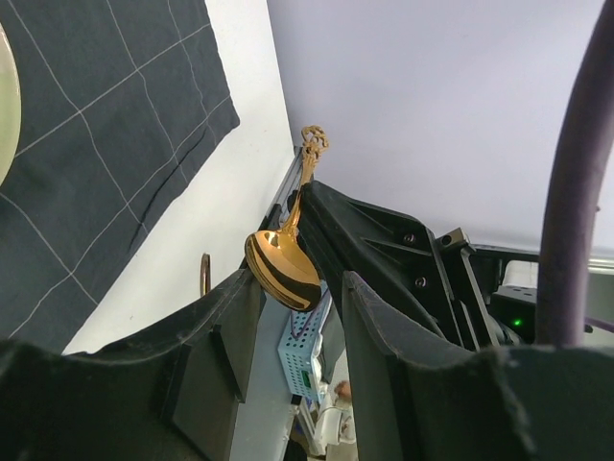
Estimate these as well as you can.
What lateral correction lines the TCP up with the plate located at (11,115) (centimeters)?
left by 19.2 centimeters
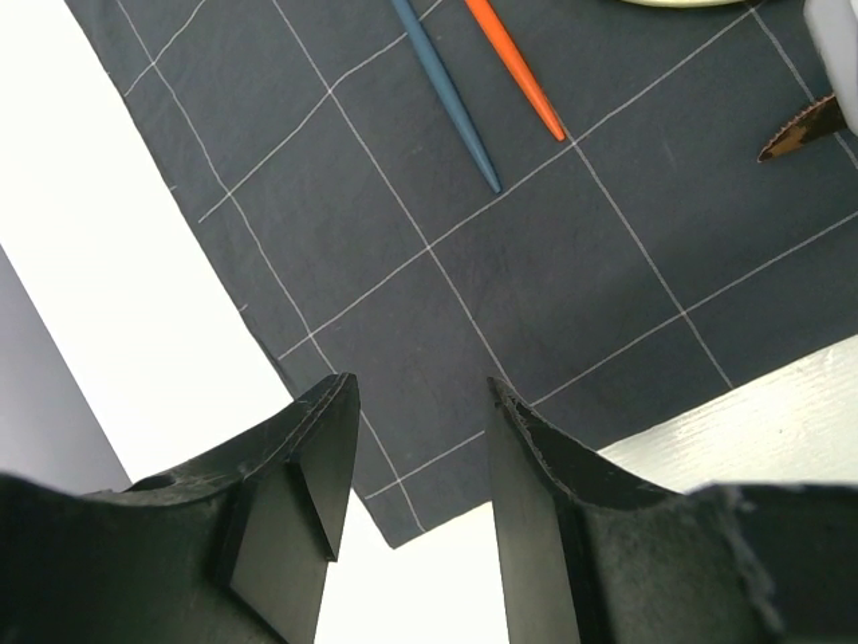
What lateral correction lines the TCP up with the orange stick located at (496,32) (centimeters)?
right by 3.2 centimeters
